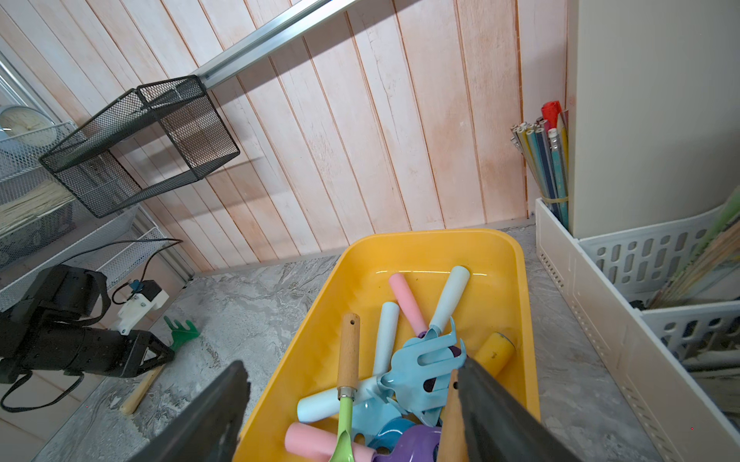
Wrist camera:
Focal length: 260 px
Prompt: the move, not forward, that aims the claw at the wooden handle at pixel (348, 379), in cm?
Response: left 0.9 cm, then down 17.5 cm

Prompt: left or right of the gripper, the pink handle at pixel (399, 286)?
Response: right

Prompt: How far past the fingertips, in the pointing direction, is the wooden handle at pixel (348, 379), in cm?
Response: 12.0 cm

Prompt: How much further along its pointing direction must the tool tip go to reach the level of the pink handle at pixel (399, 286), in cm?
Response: 24.6 cm

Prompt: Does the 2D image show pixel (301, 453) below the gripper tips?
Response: yes

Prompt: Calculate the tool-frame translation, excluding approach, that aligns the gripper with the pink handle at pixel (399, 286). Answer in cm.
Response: right 6.3 cm, then down 15.6 cm

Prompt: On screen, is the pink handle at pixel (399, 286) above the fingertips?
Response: yes

